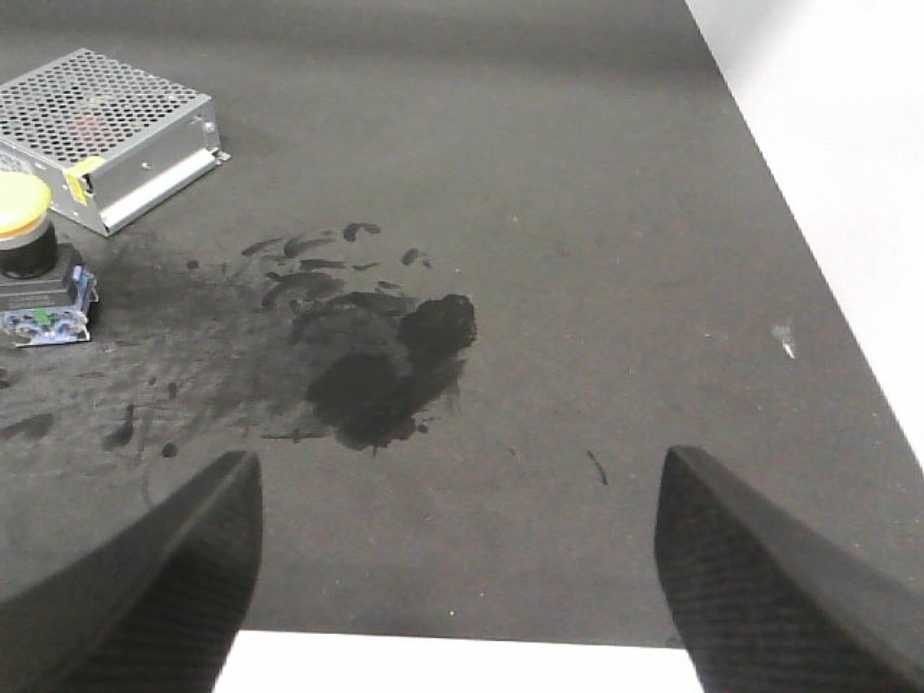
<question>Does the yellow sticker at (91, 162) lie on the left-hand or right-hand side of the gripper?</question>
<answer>It's left for the yellow sticker at (91, 162).</answer>
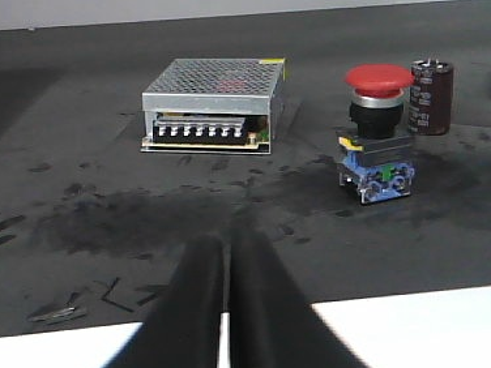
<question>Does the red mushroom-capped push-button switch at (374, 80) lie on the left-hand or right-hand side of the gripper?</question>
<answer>It's right for the red mushroom-capped push-button switch at (374, 80).</answer>
